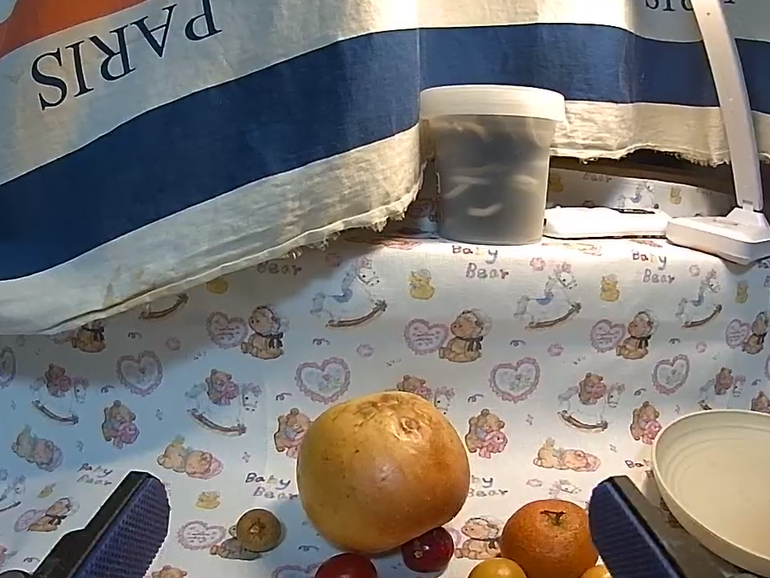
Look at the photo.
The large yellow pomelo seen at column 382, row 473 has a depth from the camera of 8.2 inches.
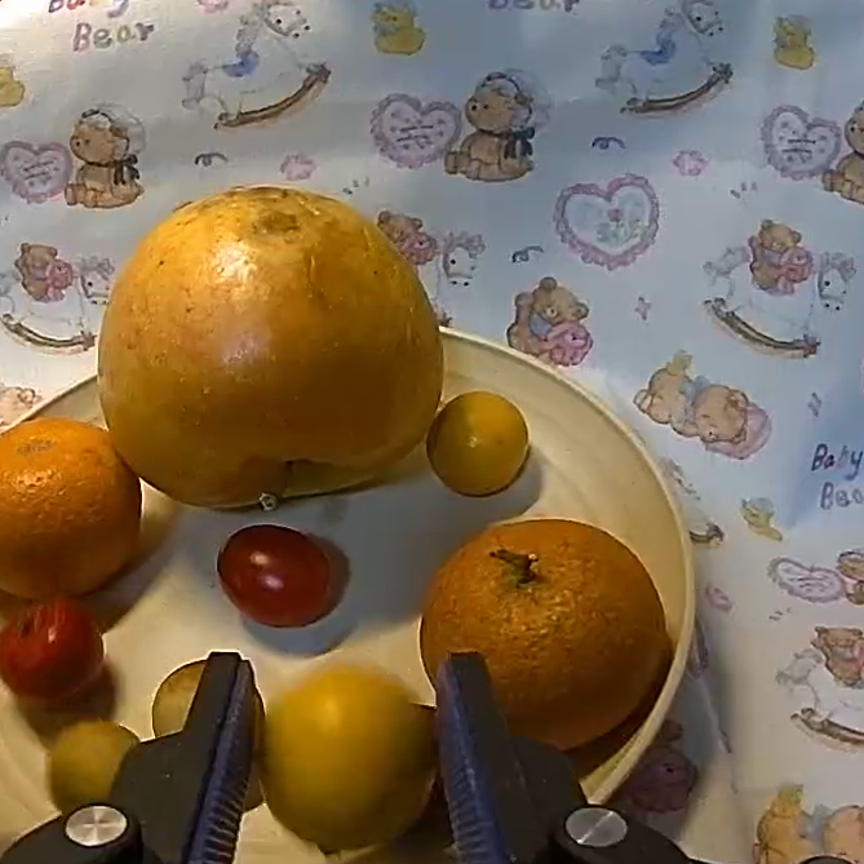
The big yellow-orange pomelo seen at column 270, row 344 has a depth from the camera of 6.3 inches.
